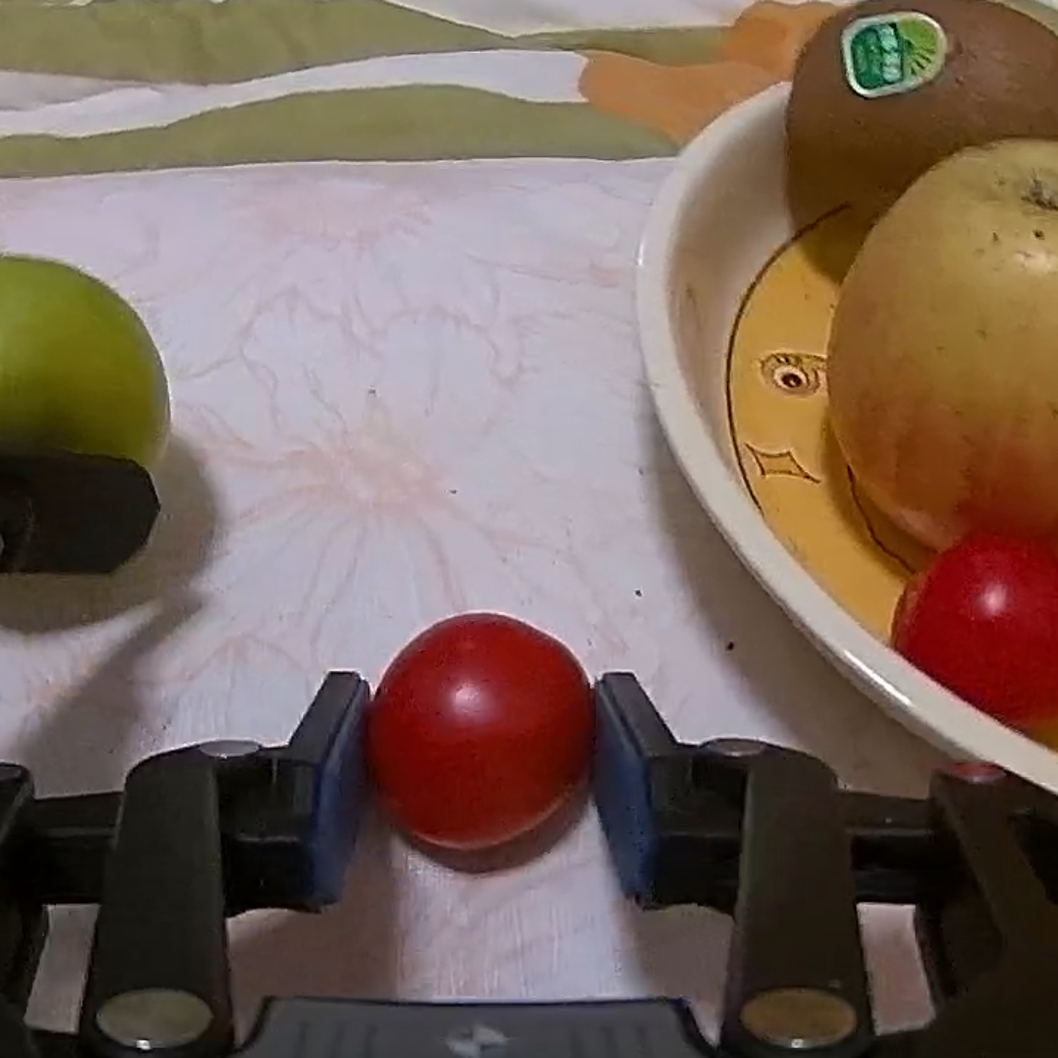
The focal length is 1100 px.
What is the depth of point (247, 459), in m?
0.208
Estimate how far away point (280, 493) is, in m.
0.202
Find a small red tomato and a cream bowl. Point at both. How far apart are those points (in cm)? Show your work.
Small red tomato: at (480, 748), depth ~ 12.8 cm
Cream bowl: at (690, 358), depth ~ 18.7 cm
Gap across the image ~ 6.3 cm
Depth gap = 18.7 - 12.8 = 5.9 cm
Distance = sqrt(gap across the image**2 + depth gap**2) = sqrt(6.3**2 + 5.9**2) = 8.6 cm
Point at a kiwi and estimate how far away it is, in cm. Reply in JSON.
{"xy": [933, 102], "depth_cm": 18.5}
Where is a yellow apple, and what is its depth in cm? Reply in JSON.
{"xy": [1029, 353], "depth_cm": 14.3}
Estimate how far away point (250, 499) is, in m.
0.201
